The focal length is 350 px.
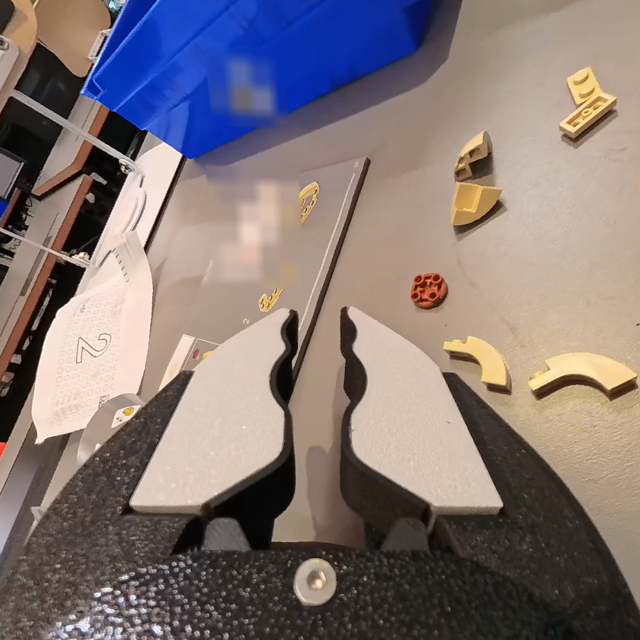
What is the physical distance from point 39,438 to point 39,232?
1.718 metres

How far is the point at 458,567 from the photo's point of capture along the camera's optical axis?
0.159 feet

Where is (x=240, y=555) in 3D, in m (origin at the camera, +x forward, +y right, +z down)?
(0.050, -0.012, 0.035)

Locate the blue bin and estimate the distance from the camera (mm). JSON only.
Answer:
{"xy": [264, 27], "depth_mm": 227}

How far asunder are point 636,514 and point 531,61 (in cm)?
18.8

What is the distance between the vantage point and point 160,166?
1.462 feet

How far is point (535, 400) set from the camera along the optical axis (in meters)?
0.116

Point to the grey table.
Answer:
(582, 490)

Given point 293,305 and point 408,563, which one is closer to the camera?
point 408,563

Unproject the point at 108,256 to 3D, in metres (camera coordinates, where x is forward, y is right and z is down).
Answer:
(0.445, -0.264, -0.077)

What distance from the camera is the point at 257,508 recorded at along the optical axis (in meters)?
0.068

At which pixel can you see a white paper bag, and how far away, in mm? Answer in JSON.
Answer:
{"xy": [96, 354], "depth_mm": 337}

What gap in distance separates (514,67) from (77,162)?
1.690 metres

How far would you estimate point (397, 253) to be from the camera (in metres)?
0.175

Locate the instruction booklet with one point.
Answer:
(264,249)

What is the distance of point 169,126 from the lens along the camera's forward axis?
34.8cm

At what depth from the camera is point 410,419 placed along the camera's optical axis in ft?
0.258

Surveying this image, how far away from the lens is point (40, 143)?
201.0 centimetres

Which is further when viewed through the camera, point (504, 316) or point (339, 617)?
point (504, 316)

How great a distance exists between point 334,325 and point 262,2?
0.622 ft

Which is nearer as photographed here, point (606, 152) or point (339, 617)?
point (339, 617)
